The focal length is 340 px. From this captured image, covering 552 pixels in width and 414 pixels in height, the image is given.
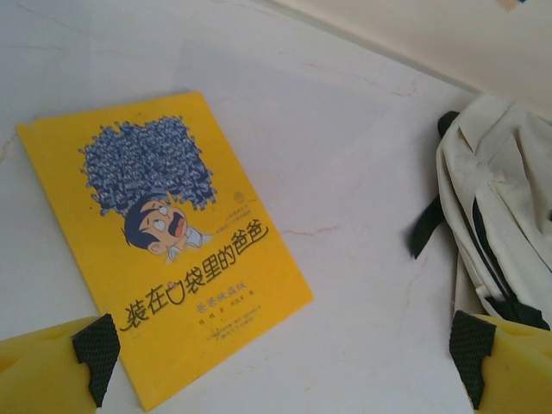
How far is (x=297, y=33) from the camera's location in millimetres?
423

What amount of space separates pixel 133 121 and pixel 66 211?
0.281ft

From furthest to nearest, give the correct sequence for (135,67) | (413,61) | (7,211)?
1. (413,61)
2. (135,67)
3. (7,211)

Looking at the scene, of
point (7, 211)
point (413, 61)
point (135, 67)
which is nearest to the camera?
point (7, 211)

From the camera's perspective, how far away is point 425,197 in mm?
416

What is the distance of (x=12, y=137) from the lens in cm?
23.5

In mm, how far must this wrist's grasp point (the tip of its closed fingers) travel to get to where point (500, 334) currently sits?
52

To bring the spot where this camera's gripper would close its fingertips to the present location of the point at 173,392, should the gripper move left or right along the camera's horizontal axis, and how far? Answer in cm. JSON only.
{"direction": "left", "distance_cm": 6.9}

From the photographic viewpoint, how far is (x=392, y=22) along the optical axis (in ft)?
1.64

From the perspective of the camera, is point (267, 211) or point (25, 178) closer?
point (25, 178)

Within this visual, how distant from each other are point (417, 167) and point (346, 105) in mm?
122

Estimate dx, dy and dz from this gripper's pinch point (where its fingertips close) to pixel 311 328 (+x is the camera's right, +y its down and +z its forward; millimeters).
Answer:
(28, 68, 189)

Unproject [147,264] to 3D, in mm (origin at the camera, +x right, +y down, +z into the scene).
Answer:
(-91, 41, 236)

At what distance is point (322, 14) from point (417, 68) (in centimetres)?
20.3

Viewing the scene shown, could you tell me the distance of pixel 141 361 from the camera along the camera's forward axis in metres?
0.22

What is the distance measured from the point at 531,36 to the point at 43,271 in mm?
708

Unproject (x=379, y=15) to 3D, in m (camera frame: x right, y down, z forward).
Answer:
(0.148, -0.274, 0.487)

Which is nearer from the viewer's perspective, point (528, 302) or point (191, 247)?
point (191, 247)

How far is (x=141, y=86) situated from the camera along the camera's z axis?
0.29 m

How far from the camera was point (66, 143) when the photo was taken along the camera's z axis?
0.24 m

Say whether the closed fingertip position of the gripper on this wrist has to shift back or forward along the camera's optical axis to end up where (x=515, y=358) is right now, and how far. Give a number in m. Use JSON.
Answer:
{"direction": "back", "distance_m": 0.024}

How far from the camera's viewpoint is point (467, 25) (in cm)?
50.9

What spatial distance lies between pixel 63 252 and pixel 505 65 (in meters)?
0.71

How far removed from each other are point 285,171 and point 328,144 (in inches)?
2.78

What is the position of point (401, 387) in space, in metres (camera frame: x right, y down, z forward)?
(0.111, 0.163, 0.299)

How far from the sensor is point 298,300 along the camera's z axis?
283 mm
